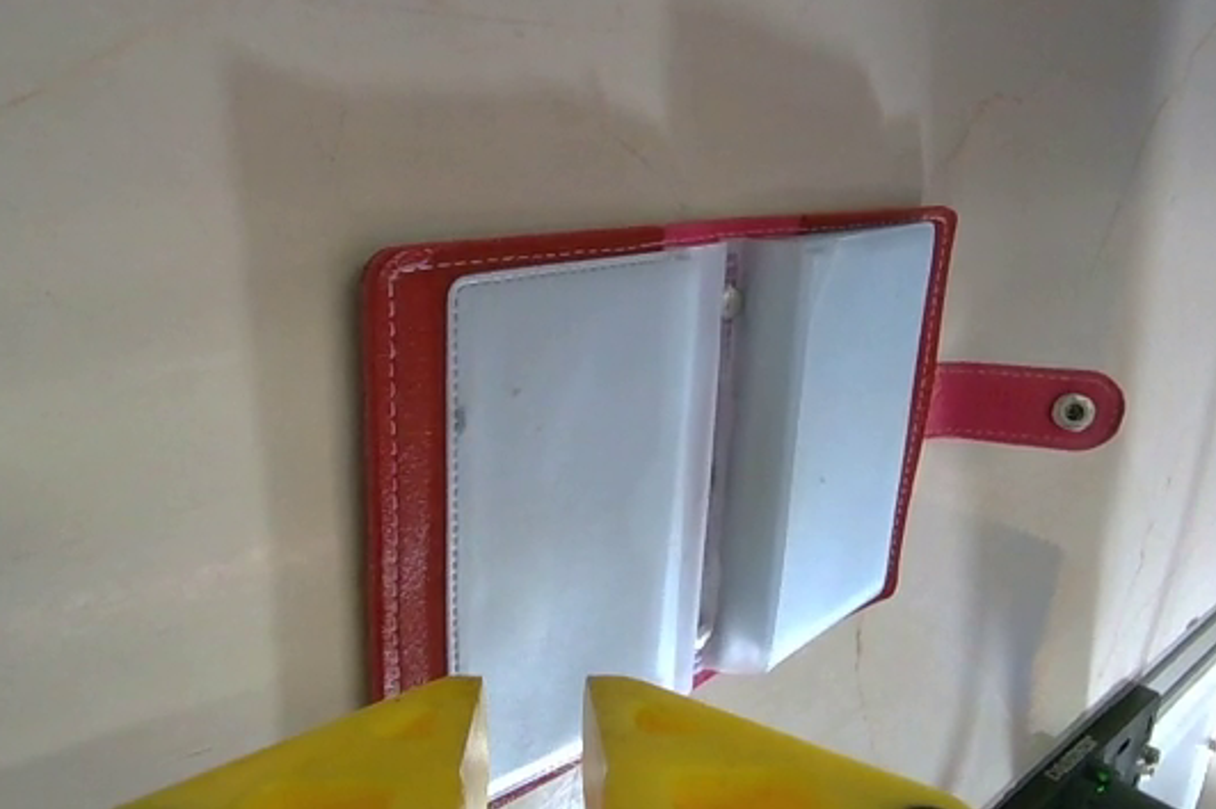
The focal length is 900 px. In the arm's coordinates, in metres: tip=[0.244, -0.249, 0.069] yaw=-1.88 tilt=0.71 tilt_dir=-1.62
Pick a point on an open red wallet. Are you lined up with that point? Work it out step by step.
Open red wallet: pixel (408, 483)
Spot straight below the gripper: (308, 553)
Gap right in the picture ~ 0.013 m
Gap up in the picture ~ 0.009 m
Picture right, in the arm's axes = (cos(yaw), sin(yaw)) = (cos(-1.88), sin(-1.88)) = (-0.304, -0.953)
Picture up, in the arm's axes = (-sin(yaw), cos(yaw)) = (0.953, -0.304)
Move = gap right * picture right + gap up * picture up = 0.013 * (-0.304, -0.953) + 0.009 * (0.953, -0.304) = (0.005, -0.015) m
Goal = tip + move = (0.244, -0.249) + (0.005, -0.015) = (0.249, -0.264) m
Distance to move = sqrt(0.005**2 + (-0.015)**2) = 0.016 m
Lined up (within 0.02 m)? 0.016 < 0.02, so yes
